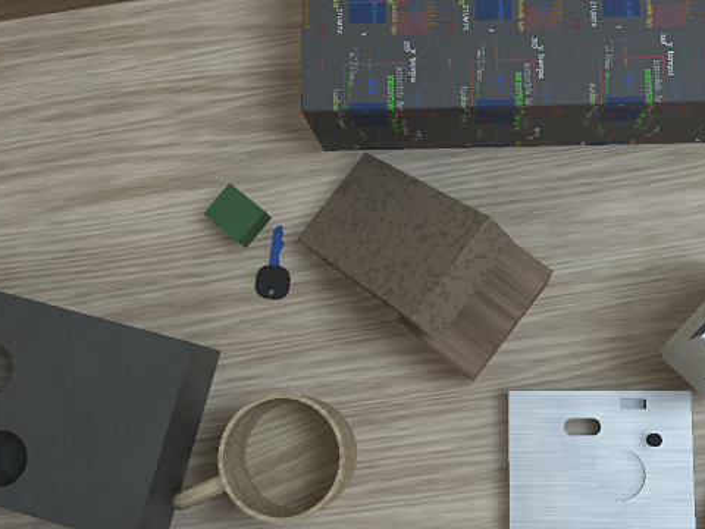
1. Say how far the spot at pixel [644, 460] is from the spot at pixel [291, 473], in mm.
~218 mm
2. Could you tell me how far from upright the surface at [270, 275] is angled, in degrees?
~90 degrees
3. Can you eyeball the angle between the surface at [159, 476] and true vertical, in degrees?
~1 degree
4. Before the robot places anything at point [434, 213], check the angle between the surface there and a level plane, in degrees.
~41 degrees
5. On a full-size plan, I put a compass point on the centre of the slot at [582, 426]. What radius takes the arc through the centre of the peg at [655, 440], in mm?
~43 mm
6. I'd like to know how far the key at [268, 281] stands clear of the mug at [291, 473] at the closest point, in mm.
~64 mm
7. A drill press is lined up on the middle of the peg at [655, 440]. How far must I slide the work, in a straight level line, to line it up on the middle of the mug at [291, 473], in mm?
~219 mm
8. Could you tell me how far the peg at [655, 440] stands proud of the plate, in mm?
~10 mm
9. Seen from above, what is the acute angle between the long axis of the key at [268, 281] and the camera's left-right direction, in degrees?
~83 degrees
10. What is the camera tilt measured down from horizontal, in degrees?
~79 degrees
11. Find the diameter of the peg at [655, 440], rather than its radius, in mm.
~8 mm
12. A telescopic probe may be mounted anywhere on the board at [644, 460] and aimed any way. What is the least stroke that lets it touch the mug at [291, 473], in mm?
~95 mm
